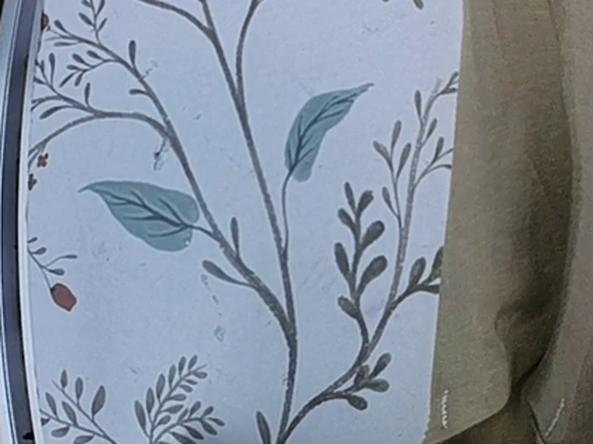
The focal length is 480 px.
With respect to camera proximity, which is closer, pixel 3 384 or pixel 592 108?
pixel 592 108

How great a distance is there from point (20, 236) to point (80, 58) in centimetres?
5.4

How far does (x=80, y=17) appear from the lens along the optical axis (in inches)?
4.94

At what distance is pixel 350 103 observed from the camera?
0.110 m

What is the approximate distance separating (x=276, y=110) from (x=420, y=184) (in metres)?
0.038

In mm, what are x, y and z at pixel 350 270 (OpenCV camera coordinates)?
(12, 11, 104)

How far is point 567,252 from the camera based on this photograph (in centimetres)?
9.4

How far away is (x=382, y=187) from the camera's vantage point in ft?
0.347

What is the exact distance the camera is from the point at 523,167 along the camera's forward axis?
97 millimetres

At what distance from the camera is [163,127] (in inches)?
4.54

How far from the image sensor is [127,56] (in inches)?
4.75

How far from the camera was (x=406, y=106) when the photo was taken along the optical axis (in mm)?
108

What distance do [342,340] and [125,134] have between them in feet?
0.243

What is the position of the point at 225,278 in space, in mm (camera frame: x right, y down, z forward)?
(-16, 13, 107)

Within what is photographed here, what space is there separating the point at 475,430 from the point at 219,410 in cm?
5.8

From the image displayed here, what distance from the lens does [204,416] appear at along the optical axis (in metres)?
0.103

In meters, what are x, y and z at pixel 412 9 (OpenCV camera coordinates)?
(0.030, -0.054, 0.111)

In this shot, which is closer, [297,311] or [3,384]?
[297,311]

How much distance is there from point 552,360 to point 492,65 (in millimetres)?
69

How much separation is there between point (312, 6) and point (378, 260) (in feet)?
0.218
